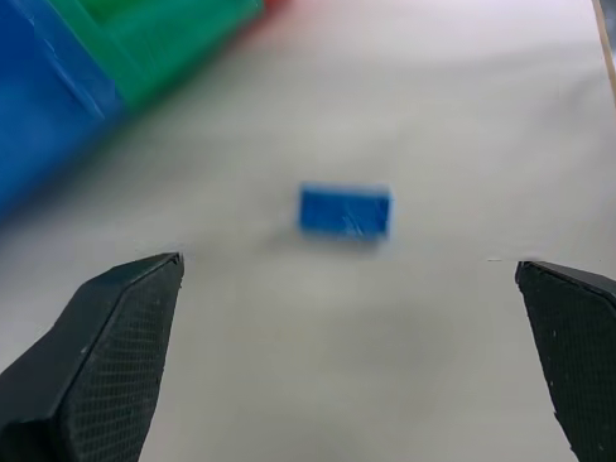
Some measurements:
1. When you look at this picture and think about how far things are from the camera, which would you say is nearer, the surface at (338, 227) or the surface at (138, 272)?
surface at (138, 272)
2. Compared with the surface at (87, 390), is the blue block located at (345, 212) farther from the camera?
Yes
3. Can you tell how far the surface at (155, 402) is from the camera in cm? A rough figure will do. Digits only.
8
4. How much extra depth does the surface at (370, 261) have over the surface at (73, 441) in cm? A rough figure will do. Digits only.
12
5. What is the Euclidean distance between the surface at (155, 402) and the blue block located at (345, 212) in cm? A rough figure will do. Digits only.
11
6. What is the distance between the camera and the surface at (563, 307) in cm? A rough figure will do. Digits only.
8
7. How far from the surface at (138, 272) is the surface at (87, 390) in cm? A rough figure will do. Digits only.
3
